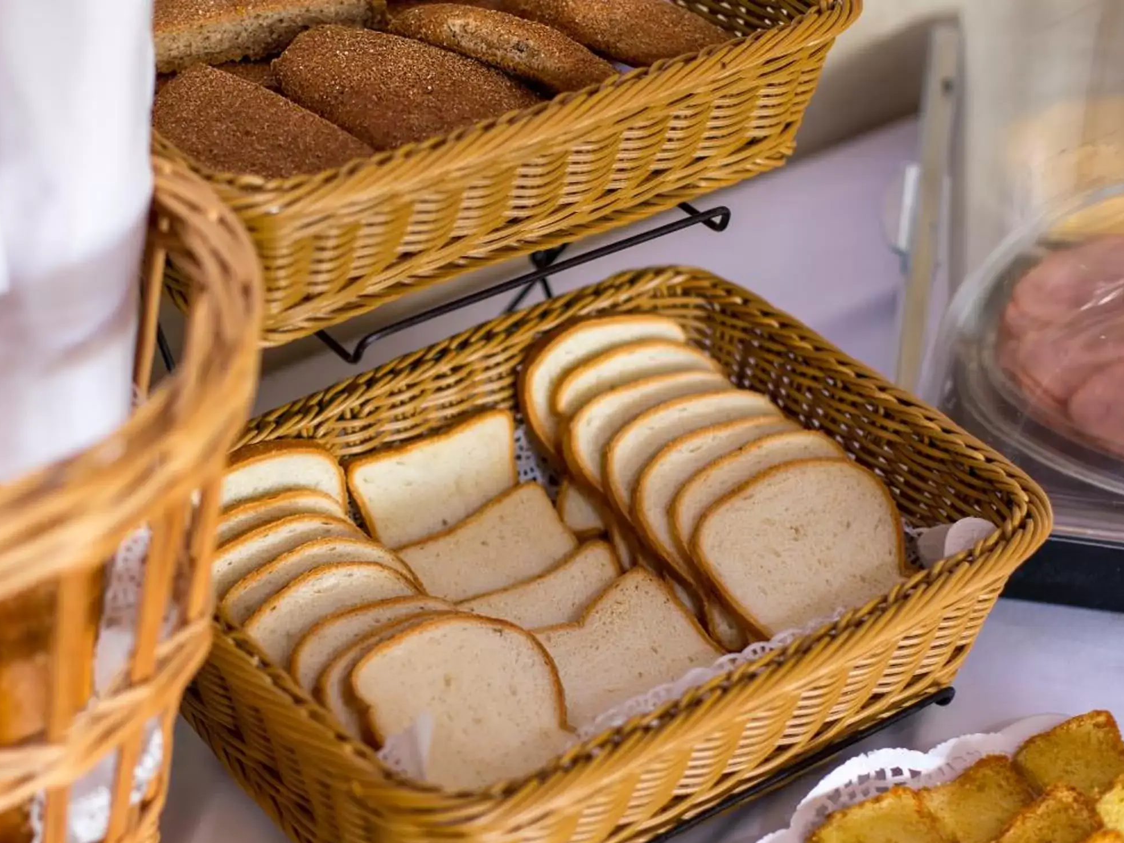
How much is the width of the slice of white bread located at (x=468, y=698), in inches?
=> That'd be about 4.2 inches.
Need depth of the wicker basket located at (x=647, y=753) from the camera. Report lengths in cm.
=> About 102.0 centimetres.
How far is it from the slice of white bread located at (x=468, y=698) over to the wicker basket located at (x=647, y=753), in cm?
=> roughly 12.8 centimetres
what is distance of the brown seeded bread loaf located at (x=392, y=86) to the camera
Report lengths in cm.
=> The camera is 116.7 centimetres from the brown seeded bread loaf located at (x=392, y=86).
